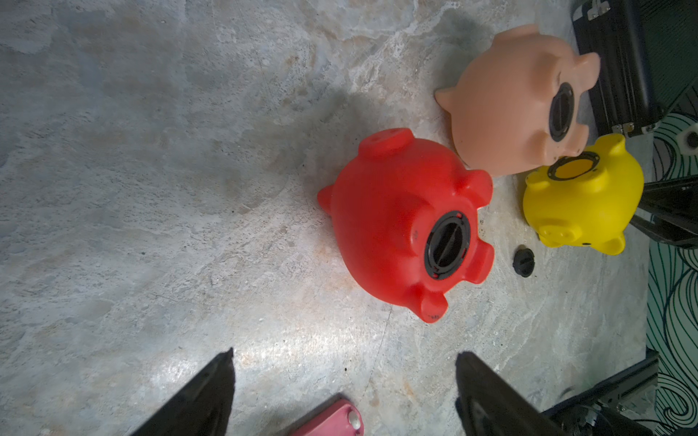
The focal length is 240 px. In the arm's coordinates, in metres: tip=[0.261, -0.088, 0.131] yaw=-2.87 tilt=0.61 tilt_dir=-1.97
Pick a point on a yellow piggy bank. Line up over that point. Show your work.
Yellow piggy bank: pixel (582, 194)
Spot straight below the gripper: (286, 286)
Gap right in the picture ≈ 0.317 m
Gap up in the picture ≈ 0.078 m
Picture right, in the arm's axes = (cos(yaw), sin(yaw)) = (cos(-2.87), sin(-2.87)) = (-0.963, -0.268)
Picture up, in the arm's axes = (-sin(yaw), cos(yaw)) = (0.268, -0.963)
Move = gap right × picture right + gap up × picture up = 0.317 × (-0.963, -0.268) + 0.078 × (0.268, -0.963) = (-0.284, -0.160) m
New position = tip + move = (0.261, -0.088) + (-0.284, -0.160) = (-0.023, -0.248) m
Length of the move = √((-0.284)² + (-0.160)²) = 0.326 m
Already lined up (within 0.02 m)? 0.326 ≥ 0.02, so no
